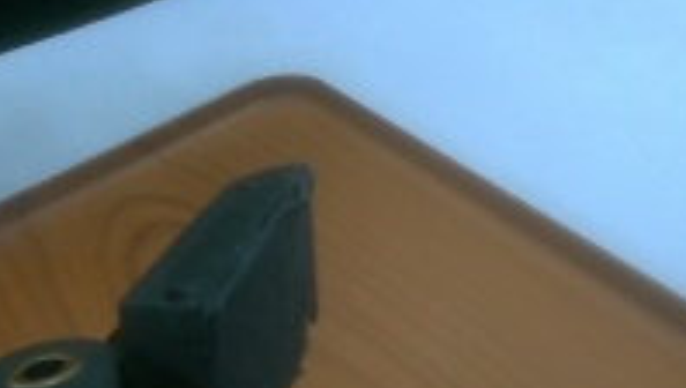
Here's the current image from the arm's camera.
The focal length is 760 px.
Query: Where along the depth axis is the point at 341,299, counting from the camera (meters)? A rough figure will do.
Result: about 0.31 m
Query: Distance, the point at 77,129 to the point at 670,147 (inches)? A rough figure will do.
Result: about 13 in
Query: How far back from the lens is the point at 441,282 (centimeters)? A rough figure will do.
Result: about 30 cm
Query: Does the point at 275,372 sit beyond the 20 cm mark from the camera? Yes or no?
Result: no
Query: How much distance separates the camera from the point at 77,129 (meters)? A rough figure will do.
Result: about 0.45 m
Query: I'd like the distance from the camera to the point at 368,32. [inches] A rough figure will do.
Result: about 19 in
